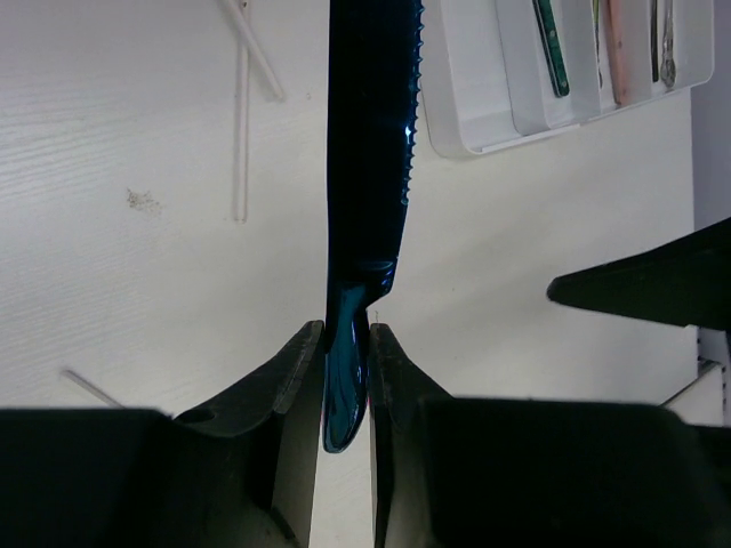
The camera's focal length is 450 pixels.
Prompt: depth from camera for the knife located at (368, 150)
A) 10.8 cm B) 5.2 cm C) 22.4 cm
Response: A

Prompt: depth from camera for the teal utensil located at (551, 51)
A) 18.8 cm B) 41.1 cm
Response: B

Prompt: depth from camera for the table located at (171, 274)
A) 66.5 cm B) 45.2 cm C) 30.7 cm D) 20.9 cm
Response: C

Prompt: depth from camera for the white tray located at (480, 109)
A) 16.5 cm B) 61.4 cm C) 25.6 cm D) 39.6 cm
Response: D

